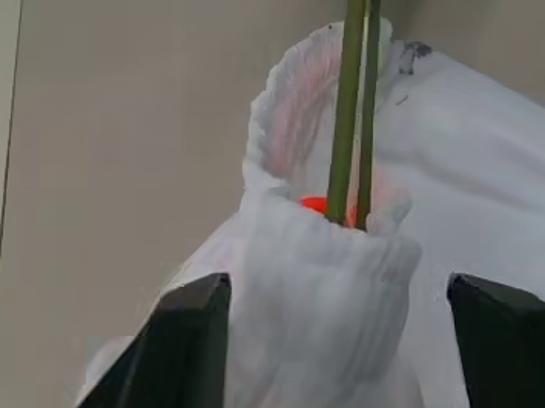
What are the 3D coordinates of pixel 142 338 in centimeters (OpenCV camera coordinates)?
(-1.6, 1.7, 7.5)

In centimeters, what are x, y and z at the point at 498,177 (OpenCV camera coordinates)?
(9.6, -1.1, 25.5)

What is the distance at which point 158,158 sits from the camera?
12.45 inches

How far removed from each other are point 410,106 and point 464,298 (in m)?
0.196

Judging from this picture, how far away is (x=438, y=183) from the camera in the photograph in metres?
0.261

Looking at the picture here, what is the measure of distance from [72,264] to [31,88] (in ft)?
0.460

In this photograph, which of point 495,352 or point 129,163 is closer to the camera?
point 495,352

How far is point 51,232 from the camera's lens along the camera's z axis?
0.312 metres

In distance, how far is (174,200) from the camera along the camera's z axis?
0.298 metres

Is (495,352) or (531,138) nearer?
(495,352)

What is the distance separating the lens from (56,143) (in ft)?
1.138

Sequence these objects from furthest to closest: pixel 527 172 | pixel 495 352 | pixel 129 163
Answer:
pixel 129 163
pixel 527 172
pixel 495 352

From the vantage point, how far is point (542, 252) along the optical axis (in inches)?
9.23

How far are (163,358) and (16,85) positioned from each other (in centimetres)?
35.9

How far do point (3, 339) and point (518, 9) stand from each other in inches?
11.78

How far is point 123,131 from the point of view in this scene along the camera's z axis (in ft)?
1.101

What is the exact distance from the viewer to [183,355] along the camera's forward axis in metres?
0.071

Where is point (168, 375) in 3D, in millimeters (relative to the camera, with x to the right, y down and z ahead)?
(-12, 20, 68)

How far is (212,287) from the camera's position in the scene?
8.8 centimetres

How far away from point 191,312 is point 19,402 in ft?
0.729

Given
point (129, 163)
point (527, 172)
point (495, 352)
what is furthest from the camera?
point (129, 163)

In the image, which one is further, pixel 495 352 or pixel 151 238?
pixel 151 238

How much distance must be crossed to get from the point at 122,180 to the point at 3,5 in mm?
202
